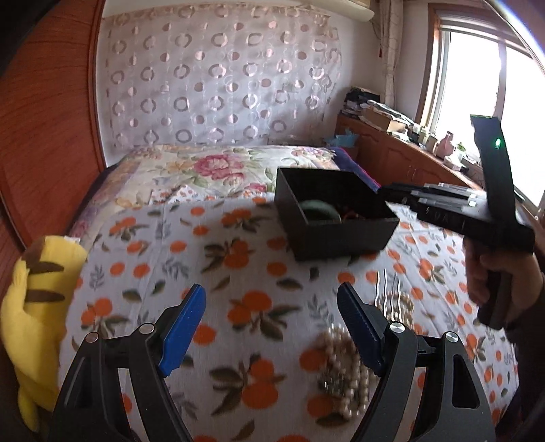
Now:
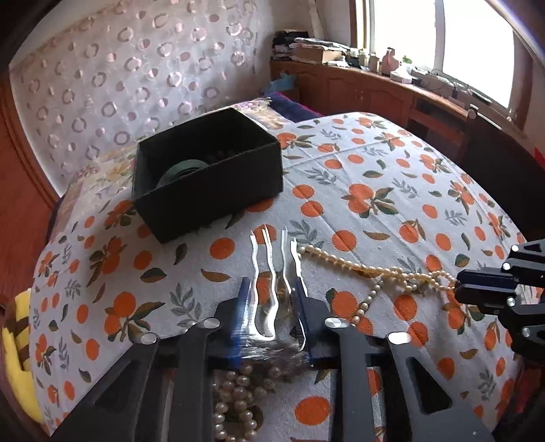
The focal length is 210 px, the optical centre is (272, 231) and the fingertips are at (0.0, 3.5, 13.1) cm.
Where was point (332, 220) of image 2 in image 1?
[411, 279]
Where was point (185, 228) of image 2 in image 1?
[318, 256]
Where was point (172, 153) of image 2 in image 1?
[303, 189]
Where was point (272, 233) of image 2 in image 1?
[377, 277]
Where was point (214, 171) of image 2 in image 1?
[360, 225]
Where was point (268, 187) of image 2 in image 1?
[380, 246]
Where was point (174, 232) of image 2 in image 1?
[312, 256]
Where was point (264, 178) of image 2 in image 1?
[381, 240]
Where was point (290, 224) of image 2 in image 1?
[387, 275]
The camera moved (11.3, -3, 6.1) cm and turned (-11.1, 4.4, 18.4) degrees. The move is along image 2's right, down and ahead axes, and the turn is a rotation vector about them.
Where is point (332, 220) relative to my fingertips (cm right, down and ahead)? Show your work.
In image 1: (411, 279)
Lens distortion: too large to triangulate
Depth ≈ 17.9 cm
Right of the camera ≈ 5.4 cm
Down from the camera ≈ -0.9 cm
Offset = (right, down, depth) - fingertips = (5.4, -0.9, 17.9) - (0.0, 3.5, 13.1) = (5.4, -4.4, 4.8) cm
Between the fingers? no
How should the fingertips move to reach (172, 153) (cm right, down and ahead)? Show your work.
In image 1: (303, 189)
Lens distortion: too large to triangulate
Depth ≈ 22.5 cm
Right of the camera ≈ -12.3 cm
Down from the camera ≈ -9.6 cm
Offset = (right, down, depth) - fingertips = (-12.3, -9.6, 22.5) - (0.0, 3.5, 13.1) = (-12.3, -13.1, 9.4) cm
Between the fingers? no
